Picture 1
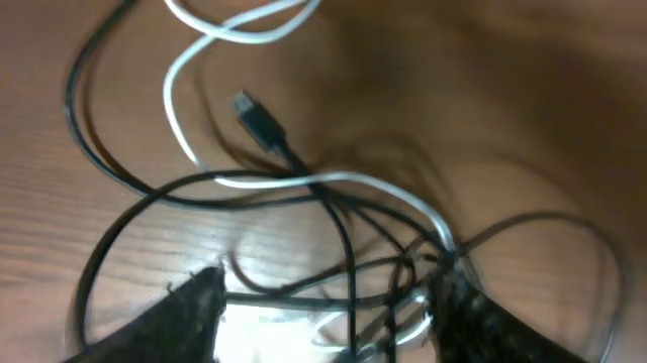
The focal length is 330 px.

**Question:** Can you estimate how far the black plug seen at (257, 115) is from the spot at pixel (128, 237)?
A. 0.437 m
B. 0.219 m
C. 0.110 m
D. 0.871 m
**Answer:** C.

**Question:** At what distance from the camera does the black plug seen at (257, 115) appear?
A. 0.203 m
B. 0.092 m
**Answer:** A.

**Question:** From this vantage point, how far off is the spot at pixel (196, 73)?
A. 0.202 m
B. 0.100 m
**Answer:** A.

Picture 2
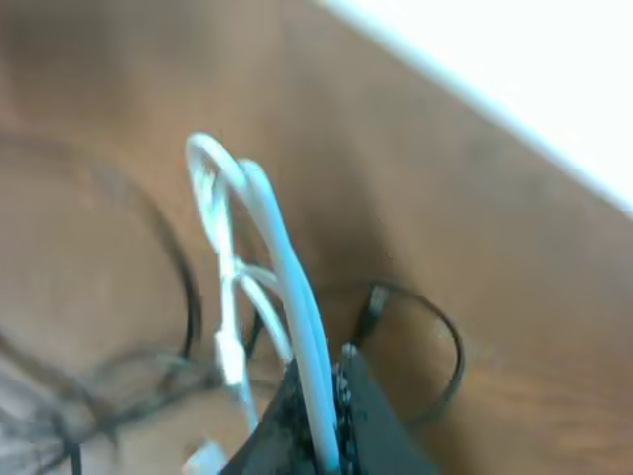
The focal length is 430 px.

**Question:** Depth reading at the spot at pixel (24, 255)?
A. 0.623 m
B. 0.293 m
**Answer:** B.

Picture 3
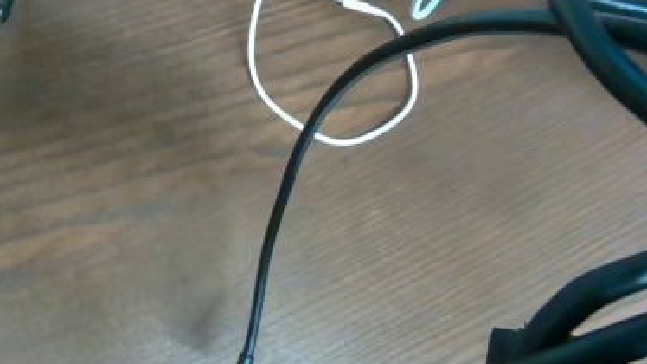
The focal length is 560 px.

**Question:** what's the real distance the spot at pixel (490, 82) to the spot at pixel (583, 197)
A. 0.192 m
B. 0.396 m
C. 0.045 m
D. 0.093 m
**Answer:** D.

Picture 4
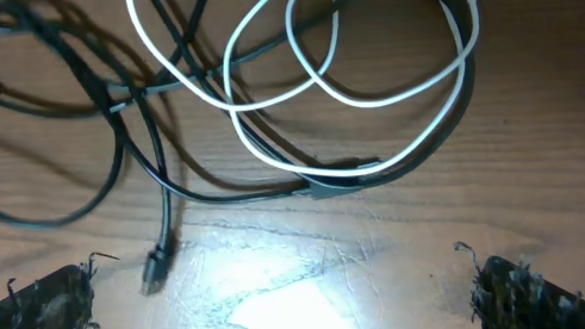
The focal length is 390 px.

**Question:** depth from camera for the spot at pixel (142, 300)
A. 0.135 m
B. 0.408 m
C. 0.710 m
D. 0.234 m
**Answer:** D.

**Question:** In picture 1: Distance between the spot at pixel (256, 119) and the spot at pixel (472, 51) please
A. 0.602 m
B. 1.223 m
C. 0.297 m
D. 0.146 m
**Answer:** D.

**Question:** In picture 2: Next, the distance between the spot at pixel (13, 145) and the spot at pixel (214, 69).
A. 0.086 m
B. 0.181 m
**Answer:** B.

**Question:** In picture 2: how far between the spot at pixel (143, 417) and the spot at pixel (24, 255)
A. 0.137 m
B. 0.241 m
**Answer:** A.

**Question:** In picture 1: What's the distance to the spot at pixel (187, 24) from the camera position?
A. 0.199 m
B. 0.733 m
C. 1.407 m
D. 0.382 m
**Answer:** A.

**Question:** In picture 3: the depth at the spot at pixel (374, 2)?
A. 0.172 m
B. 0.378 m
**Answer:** B.

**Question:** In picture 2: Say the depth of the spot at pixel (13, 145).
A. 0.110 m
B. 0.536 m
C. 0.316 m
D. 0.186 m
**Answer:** C.

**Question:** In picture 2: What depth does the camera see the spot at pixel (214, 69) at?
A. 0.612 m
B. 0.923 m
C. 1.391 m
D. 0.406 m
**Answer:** D.

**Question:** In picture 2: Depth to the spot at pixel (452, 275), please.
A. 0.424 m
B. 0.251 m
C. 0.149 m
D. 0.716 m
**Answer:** A.

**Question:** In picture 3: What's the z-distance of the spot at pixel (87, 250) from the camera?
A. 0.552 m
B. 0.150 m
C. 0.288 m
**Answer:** C.

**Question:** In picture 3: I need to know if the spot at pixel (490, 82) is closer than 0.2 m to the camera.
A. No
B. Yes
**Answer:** A.

